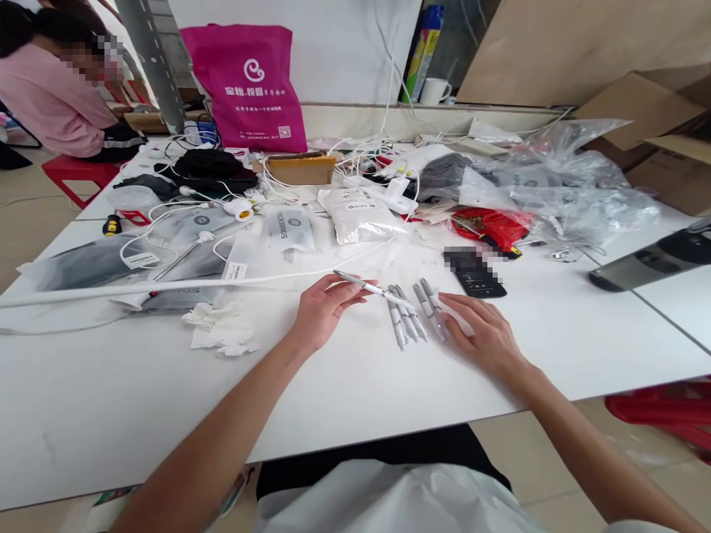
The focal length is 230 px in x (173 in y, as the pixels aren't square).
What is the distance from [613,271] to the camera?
56.9 cm

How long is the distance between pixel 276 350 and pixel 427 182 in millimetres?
624

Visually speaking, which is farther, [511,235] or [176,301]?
[511,235]

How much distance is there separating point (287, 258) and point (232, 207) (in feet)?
0.72

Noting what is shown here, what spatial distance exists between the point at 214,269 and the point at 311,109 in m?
0.86

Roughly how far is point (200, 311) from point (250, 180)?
0.50m

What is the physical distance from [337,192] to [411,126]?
706 mm

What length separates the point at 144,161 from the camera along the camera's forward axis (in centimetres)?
72.4

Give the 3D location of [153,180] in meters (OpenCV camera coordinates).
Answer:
(-0.519, -0.291, 0.578)

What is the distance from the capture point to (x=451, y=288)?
0.49m

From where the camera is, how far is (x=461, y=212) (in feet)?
2.10

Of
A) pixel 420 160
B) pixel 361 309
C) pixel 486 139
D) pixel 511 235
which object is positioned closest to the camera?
pixel 361 309

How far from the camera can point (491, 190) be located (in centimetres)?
61.5

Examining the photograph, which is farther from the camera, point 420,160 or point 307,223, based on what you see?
point 420,160

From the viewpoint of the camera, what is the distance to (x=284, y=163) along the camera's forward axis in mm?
633

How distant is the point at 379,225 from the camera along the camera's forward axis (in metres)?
0.52

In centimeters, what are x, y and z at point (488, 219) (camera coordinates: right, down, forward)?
(32.0, -14.8, 57.8)

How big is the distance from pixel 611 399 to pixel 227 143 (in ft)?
7.57

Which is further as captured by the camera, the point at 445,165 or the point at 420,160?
the point at 420,160

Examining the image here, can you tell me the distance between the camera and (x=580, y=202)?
0.58 meters

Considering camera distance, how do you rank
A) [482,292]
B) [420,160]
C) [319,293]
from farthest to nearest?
[420,160], [482,292], [319,293]

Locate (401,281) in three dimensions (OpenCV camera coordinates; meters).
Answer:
(0.094, 0.041, 0.485)

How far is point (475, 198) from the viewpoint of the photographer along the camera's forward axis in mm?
606
